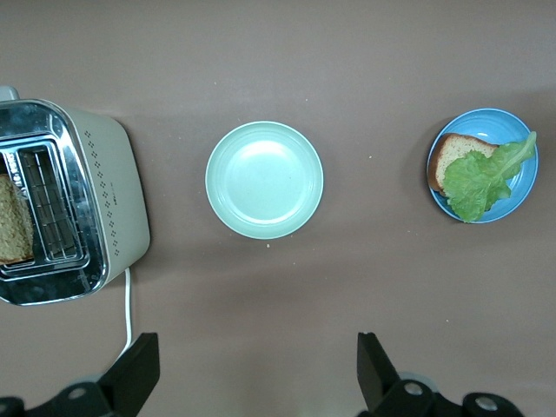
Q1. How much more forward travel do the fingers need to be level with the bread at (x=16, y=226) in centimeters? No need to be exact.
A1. around 25 centimeters

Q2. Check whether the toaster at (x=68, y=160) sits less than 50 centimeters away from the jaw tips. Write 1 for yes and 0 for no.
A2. 1

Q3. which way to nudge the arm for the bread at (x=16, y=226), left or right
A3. left

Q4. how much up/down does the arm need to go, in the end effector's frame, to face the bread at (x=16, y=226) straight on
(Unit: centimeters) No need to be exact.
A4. 2 centimeters up

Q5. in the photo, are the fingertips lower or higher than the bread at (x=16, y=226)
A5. lower

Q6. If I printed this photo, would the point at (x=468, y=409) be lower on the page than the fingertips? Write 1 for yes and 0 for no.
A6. 1

